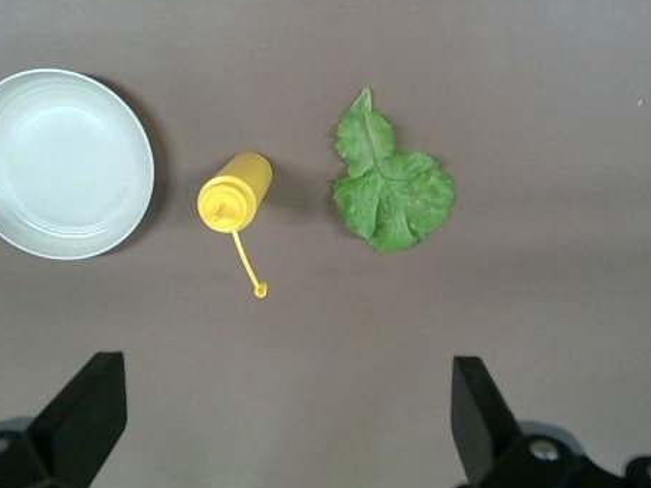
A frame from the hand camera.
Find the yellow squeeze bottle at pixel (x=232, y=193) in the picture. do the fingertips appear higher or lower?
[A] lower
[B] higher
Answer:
A
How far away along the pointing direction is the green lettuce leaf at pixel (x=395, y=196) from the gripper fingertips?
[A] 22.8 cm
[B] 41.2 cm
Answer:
B
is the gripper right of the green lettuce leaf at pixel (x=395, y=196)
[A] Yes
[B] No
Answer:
B
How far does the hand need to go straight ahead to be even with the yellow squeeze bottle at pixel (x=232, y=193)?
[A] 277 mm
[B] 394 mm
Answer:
A
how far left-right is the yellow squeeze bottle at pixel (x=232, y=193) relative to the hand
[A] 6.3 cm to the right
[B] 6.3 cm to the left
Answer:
B
